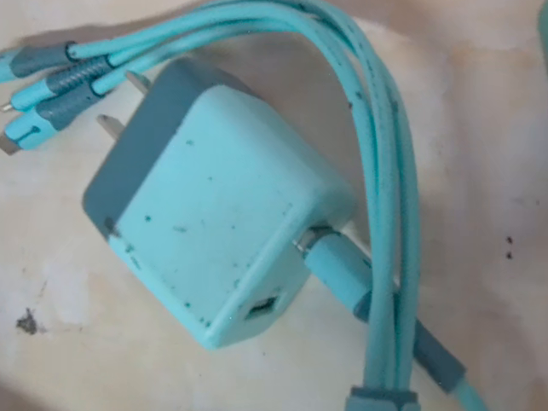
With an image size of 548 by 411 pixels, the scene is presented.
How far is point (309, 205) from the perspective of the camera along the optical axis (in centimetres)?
11.0

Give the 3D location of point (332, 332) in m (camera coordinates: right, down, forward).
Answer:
(0.014, 0.027, 0.131)

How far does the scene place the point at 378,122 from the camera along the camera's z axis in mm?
104

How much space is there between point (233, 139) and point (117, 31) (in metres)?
0.073

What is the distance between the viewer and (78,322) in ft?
0.560

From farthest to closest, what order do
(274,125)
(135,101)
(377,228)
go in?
(135,101) > (274,125) > (377,228)

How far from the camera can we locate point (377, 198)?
0.100m

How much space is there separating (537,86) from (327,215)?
1.97 inches

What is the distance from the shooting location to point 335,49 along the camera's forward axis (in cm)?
11.7

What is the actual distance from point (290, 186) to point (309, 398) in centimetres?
5.0

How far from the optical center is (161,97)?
0.126 m

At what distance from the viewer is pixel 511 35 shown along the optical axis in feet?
0.372

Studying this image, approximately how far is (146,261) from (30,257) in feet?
0.233

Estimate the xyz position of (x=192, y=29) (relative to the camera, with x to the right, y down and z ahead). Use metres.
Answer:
(-0.019, -0.042, 0.150)

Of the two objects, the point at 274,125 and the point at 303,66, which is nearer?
the point at 274,125

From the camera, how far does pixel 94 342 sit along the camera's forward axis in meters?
0.167

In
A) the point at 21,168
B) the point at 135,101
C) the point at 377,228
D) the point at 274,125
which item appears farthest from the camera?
the point at 21,168

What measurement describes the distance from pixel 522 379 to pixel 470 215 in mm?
33

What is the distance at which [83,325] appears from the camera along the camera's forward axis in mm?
170

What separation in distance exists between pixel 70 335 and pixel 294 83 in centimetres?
9.1

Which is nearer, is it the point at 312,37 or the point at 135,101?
the point at 312,37

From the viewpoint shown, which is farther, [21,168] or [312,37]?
[21,168]

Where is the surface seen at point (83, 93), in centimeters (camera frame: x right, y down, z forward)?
(-5.0, -2.9, 16.9)
